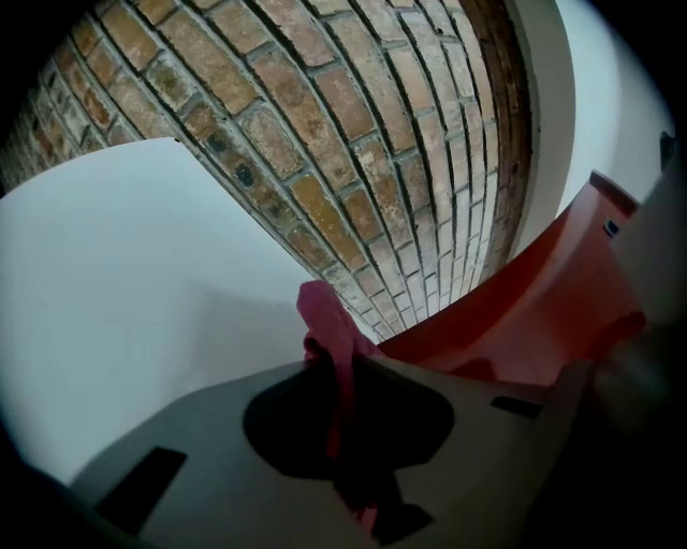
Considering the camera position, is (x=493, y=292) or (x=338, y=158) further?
(x=338, y=158)

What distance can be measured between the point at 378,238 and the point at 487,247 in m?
0.466

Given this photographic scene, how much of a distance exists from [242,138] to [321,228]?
0.618 feet

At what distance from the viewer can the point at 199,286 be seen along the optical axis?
128mm

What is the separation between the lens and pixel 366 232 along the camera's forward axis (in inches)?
12.34

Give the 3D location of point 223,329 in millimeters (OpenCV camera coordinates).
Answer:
(-122, 54, 140)

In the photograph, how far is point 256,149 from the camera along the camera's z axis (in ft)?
0.562

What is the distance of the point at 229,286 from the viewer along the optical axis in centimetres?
16.1

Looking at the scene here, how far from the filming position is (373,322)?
591 millimetres

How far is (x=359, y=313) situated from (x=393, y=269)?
7.65 inches

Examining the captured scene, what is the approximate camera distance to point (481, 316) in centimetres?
10.0

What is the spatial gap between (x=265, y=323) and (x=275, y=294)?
0.158 ft

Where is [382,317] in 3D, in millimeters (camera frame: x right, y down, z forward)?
(147, 154, 587)

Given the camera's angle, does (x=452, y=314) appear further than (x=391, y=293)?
No

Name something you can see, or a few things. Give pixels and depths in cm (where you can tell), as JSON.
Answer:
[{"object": "box", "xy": [537, 311]}, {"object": "cloth", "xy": [327, 332], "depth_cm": 10.0}, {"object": "table", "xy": [130, 278]}]

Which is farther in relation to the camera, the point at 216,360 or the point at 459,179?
the point at 459,179

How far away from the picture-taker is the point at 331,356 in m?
0.097

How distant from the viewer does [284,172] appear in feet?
0.670
